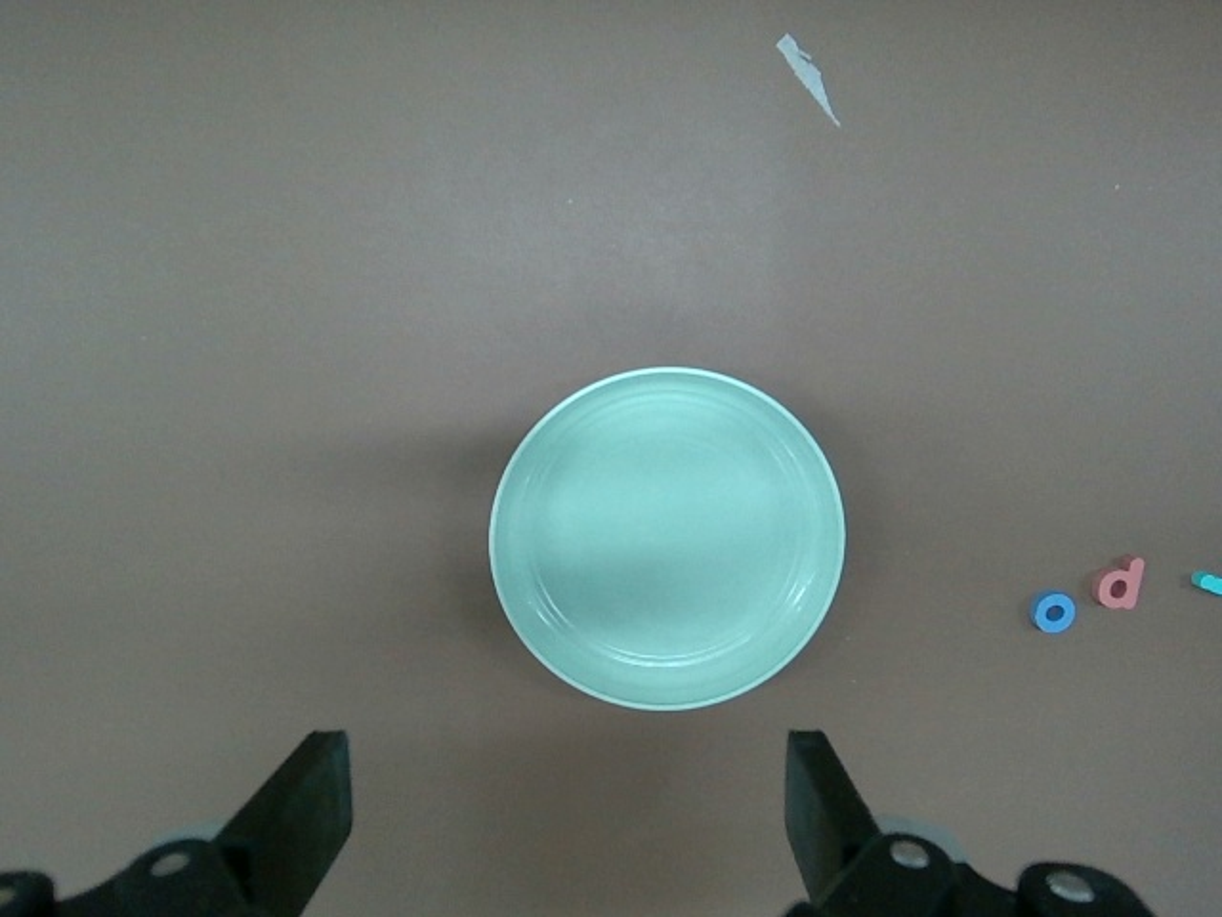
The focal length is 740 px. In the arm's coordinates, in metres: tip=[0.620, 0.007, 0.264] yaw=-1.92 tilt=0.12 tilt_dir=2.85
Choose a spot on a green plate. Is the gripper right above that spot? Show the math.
Green plate: pixel (669, 533)
Going straight down, the gripper lands at: (595, 478)
Error right in the image ≈ 0.042 m
Error up in the image ≈ -0.035 m
Image right, in the arm's axes = (cos(yaw), sin(yaw)) = (cos(-1.92), sin(-1.92)) = (-0.342, -0.940)
Image up, in the arm's axes = (-sin(yaw), cos(yaw)) = (0.940, -0.342)
Move = error right × image right + error up × image up = 0.042 × (-0.342, -0.940) + (-0.035) × (0.940, -0.342) = (-0.047, -0.028) m
Target = tip + move = (0.620, 0.007) + (-0.047, -0.028) = (0.573, -0.021) m
Distance to move = √((-0.047)² + (-0.028)²) = 0.055 m
Lined up (within 0.02 m)? 0.055 ≥ 0.02, so no
